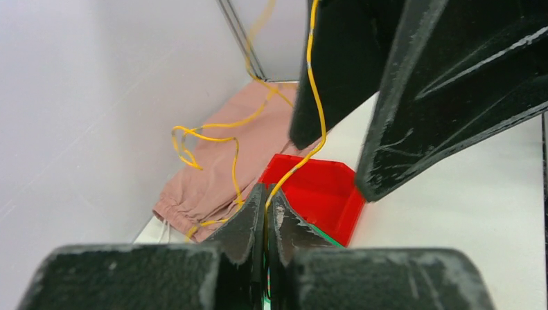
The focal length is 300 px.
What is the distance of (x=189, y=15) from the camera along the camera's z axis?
2.556 feet

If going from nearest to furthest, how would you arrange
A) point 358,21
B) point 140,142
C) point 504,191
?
point 358,21 < point 504,191 < point 140,142

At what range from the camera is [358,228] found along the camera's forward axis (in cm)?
49.1

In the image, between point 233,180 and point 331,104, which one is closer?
point 331,104

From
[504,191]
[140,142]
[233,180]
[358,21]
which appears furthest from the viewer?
[140,142]

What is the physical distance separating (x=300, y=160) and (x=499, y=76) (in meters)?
0.442

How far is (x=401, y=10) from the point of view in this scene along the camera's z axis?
151 millimetres

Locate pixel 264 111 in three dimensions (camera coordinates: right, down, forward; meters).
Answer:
(-0.026, -0.115, 0.785)

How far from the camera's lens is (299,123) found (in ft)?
0.541

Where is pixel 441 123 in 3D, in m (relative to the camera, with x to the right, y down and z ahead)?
(0.056, -0.011, 0.100)

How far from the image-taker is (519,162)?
463mm

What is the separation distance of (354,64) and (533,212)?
1.364ft

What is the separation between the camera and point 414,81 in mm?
91

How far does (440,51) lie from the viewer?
0.090 metres

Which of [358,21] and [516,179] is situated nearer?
[358,21]

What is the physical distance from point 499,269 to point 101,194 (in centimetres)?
70.4

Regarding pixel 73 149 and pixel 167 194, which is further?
pixel 167 194

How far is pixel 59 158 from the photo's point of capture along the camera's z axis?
1.844 feet

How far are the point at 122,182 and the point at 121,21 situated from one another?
35.3 cm

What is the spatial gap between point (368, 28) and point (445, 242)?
1.248ft

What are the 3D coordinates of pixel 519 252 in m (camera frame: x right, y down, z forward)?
(0.317, 0.125, 0.386)

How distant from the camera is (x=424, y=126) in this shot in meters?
0.098

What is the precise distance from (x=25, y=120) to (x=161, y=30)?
1.163 ft
